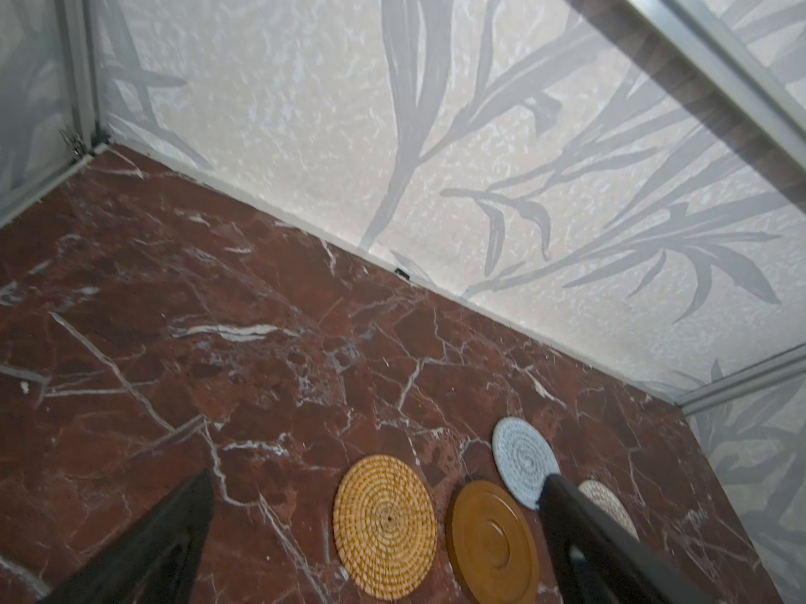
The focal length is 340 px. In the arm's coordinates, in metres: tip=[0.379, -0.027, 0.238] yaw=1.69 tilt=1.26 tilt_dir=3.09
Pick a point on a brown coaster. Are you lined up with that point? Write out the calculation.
Brown coaster: pixel (492, 550)
Where the gripper would land if it went straight down: (225, 586)
Error right in the image ≈ 0.250 m
Error up in the image ≈ 0.034 m
Image right, in the arm's axes = (cos(yaw), sin(yaw)) = (cos(1.69), sin(1.69)) = (-0.119, 0.993)
Image up, in the arm's axes = (-sin(yaw), cos(yaw)) = (-0.993, -0.119)
Move = error right × image right + error up × image up = 0.250 × (-0.119, 0.993) + 0.034 × (-0.993, -0.119) = (-0.064, 0.244) m
Goal = tip + move = (0.379, -0.027) + (-0.064, 0.244) = (0.315, 0.217) m
Distance to move = √((-0.064)² + 0.244²) = 0.252 m
Lined up (within 0.02 m)? 0.252 ≥ 0.02, so no
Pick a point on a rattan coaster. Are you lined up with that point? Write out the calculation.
Rattan coaster: pixel (384, 523)
Where the gripper would land if it went straight down: (225, 586)
Error right in the image ≈ 0.126 m
Error up in the image ≈ 0.046 m
Image right, in the arm's axes = (cos(yaw), sin(yaw)) = (cos(1.69), sin(1.69)) = (-0.119, 0.993)
Image up, in the arm's axes = (-sin(yaw), cos(yaw)) = (-0.993, -0.119)
Move = error right × image right + error up × image up = 0.126 × (-0.119, 0.993) + 0.046 × (-0.993, -0.119) = (-0.061, 0.120) m
Goal = tip + move = (0.379, -0.027) + (-0.061, 0.120) = (0.318, 0.093) m
Distance to move = √((-0.061)² + 0.120²) = 0.135 m
Lined up (within 0.02 m)? 0.135 ≥ 0.02, so no
